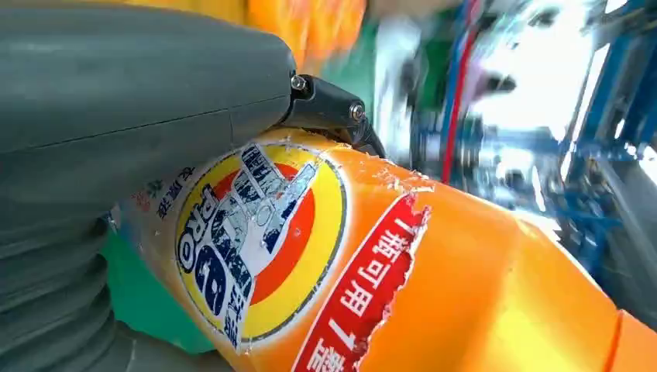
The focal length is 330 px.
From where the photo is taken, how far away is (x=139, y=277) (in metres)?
0.324

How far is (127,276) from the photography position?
31.0 centimetres
